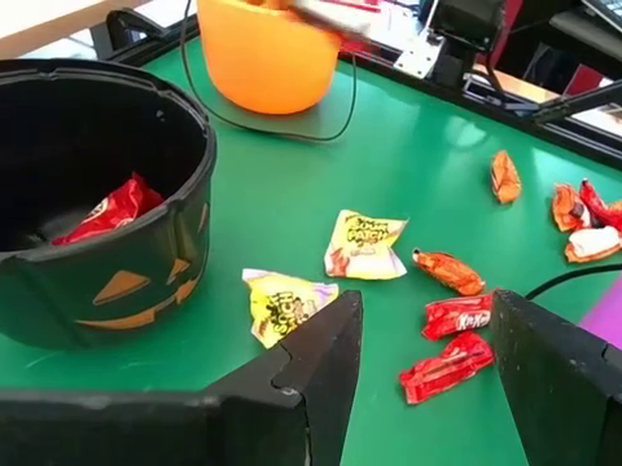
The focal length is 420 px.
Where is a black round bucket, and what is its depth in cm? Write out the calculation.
Pixel: (73, 123)
Endpoints: (86, 61), (86, 346)
Size in the image = 346 - 61 = 285 px
Real size: about 19.4 cm
Depth = focal length * real size / size in the image = 420 * 19.4 / 285 = 28.6 cm
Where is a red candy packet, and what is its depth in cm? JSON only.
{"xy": [132, 199], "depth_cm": 31.9}
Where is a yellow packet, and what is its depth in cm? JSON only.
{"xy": [360, 258], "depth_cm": 37.9}
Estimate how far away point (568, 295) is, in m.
0.428
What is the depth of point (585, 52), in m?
0.841
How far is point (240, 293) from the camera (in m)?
0.346
